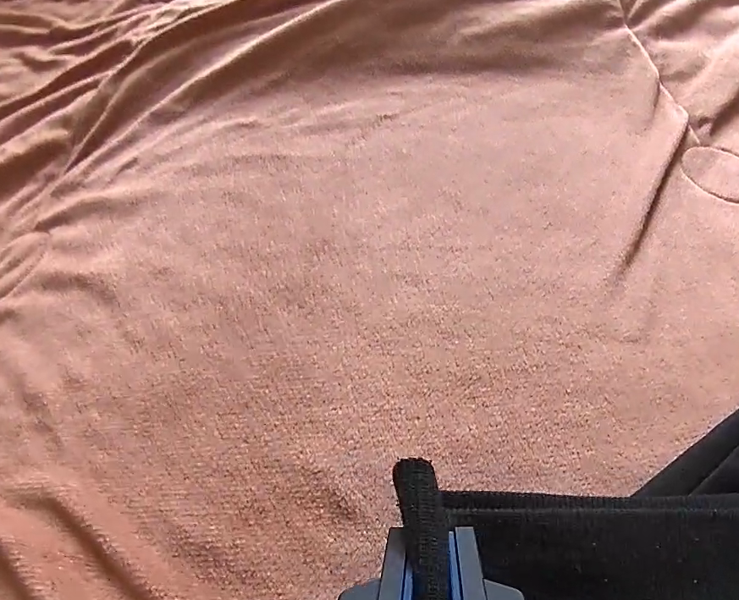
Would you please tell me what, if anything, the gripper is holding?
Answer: The gripper is holding part of a black fabric item between its jaws.
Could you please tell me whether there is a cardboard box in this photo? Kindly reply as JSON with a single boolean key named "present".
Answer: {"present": false}
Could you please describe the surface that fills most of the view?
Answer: Most of the view is a soft, wrinkled, pinkish-orange fabric.
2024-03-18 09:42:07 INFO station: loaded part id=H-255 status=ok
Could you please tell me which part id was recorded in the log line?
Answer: The part id recorded in the log line is H-255.
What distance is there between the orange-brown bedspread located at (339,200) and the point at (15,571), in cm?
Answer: Close to 19.7 cm.
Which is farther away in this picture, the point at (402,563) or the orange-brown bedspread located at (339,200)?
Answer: The orange-brown bedspread located at (339,200) is the more distant one.
